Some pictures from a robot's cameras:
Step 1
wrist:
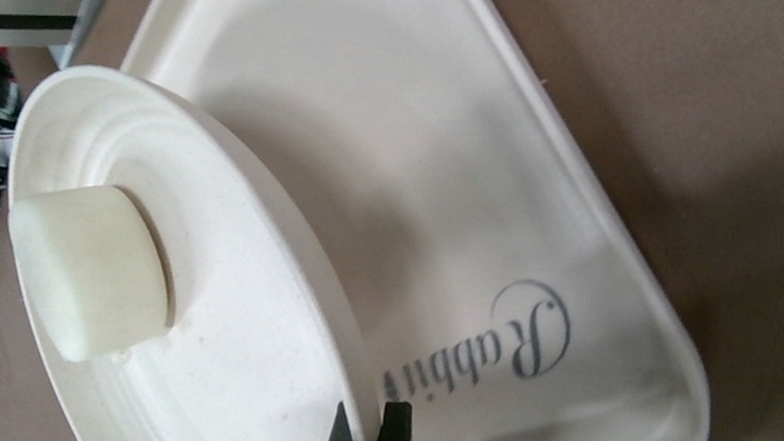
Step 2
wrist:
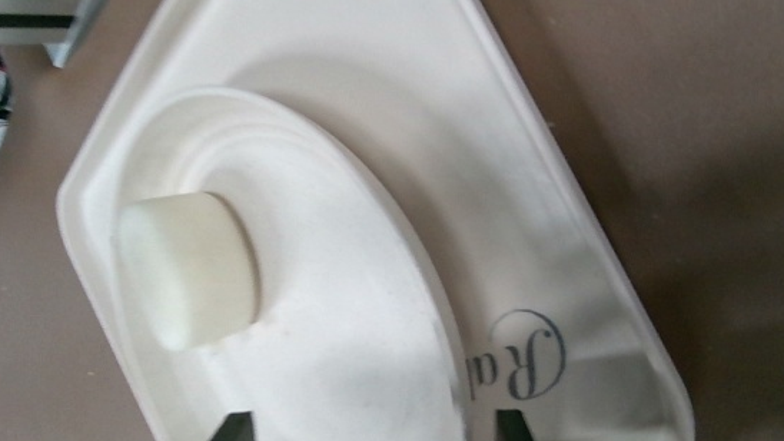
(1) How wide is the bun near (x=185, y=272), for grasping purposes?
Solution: 4.9 cm
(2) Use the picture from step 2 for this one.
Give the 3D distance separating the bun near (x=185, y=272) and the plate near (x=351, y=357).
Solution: 7.3 cm
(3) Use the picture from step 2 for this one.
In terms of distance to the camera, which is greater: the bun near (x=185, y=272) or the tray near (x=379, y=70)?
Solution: The bun
